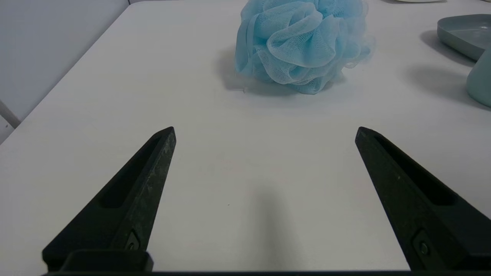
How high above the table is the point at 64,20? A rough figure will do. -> 5 cm
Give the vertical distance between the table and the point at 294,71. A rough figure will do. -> 3 cm
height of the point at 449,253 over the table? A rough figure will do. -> 10 cm
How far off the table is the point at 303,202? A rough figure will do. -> 0 cm
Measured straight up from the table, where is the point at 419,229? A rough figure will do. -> 10 cm
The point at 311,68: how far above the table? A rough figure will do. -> 4 cm
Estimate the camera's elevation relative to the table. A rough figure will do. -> 17 cm
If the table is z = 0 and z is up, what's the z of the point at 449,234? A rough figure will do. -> 11 cm
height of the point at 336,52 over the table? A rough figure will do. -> 6 cm
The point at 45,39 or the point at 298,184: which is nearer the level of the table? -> the point at 298,184
